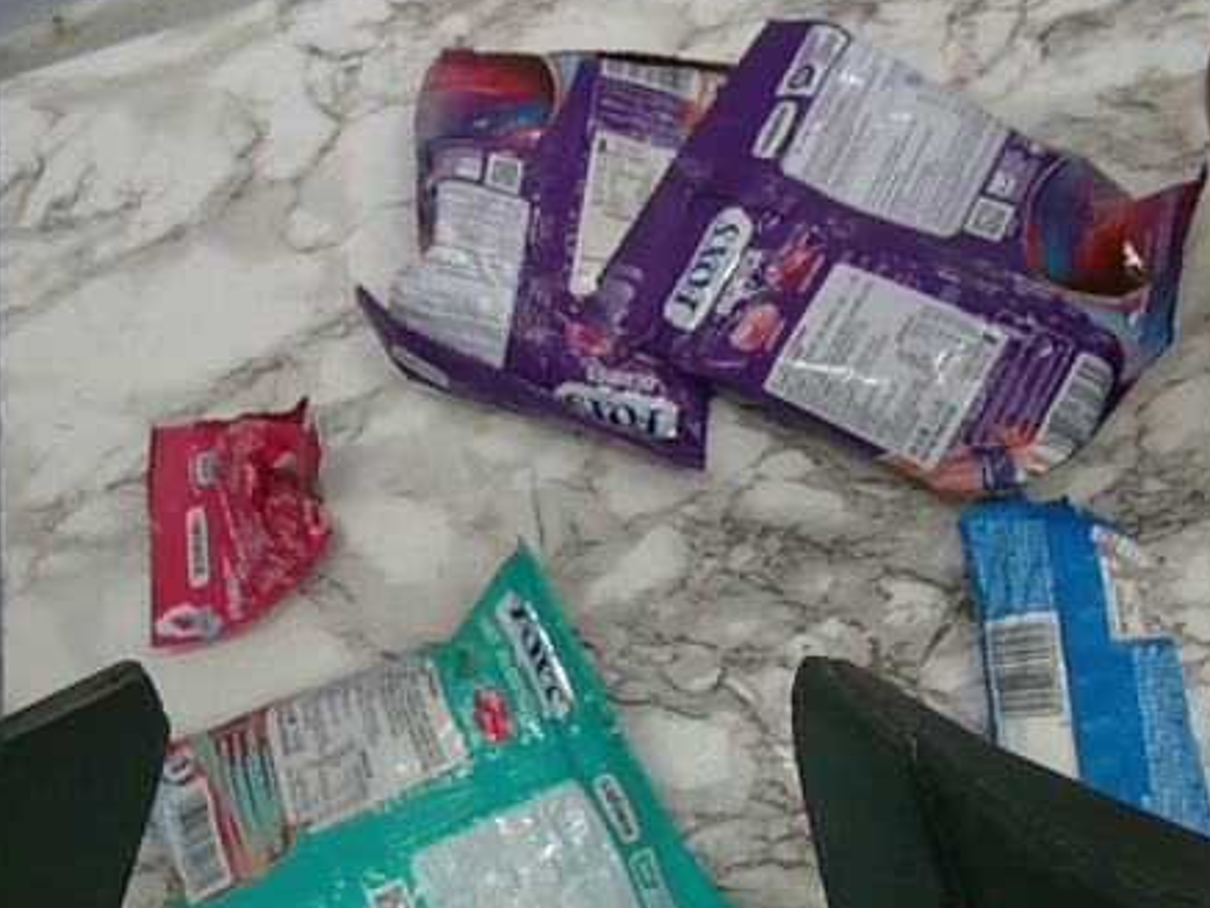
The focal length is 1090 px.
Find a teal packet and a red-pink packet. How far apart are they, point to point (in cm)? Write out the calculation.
Teal packet: at (422, 845), depth ≈ 32.1 cm
Red-pink packet: at (236, 521), depth ≈ 38.5 cm
Difference in the image plane ≈ 12.1 cm
Depth difference = 38.5 - 32.1 = 6.4 cm
Total distance = √(difference in the image plane² + depth difference²) = √(12.1² + 6.4²) = 13.7 cm
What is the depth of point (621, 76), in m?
0.379
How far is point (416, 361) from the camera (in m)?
0.380
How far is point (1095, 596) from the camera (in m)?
0.315
